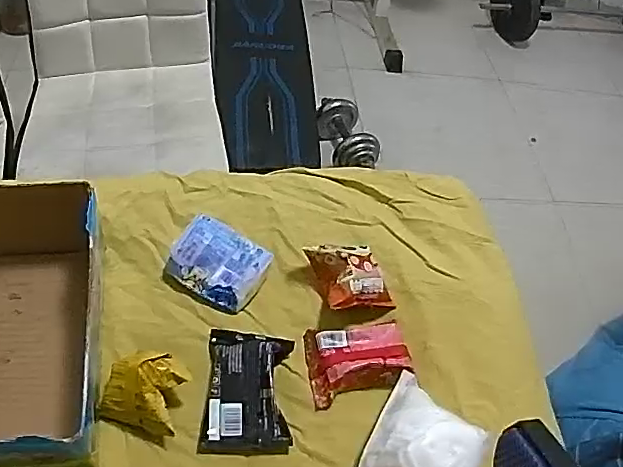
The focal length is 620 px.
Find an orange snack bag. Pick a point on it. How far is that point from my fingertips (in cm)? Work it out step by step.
Where the fingertips would meet: pixel (241, 418), depth ≈ 12.9 cm
Orange snack bag: pixel (349, 277), depth ≈ 61.8 cm
Ahead = object depth - fingertip depth = 61.8 - 12.9 = 48.9 cm
Right of the fingertips ≈ 11.3 cm
Down from the fingertips ≈ -0.7 cm
Total distance = √(ahead² + right² + down²) = √(48.9² + 11.3² + (-0.7)²) = 50.2 cm
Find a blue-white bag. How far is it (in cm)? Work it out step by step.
Position in the image: (219, 260)
Opposite edges: (177, 240), (257, 290)
Span in pixels = √((257 - 177)² + (290 - 240)²) = 94 px
True span ≈ 9.9 cm
Depth = focal length · true span / span in pixels = 620 · 9.9 / 94 = 65.3 cm
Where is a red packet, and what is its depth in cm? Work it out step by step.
Position in the image: (357, 361)
Opposite edges: (308, 371), (409, 354)
Span in pixels = √((409 - 308)² + (371 - 354)²) = 102 px
True span ≈ 10.2 cm
Depth = focal length · true span / span in pixels = 620 · 10.2 / 102 = 62.0 cm
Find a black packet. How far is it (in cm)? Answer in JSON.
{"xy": [243, 390], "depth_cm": 58.4}
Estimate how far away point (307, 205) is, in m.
0.725
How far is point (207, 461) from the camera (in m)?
0.548
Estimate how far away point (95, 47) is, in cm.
131.1
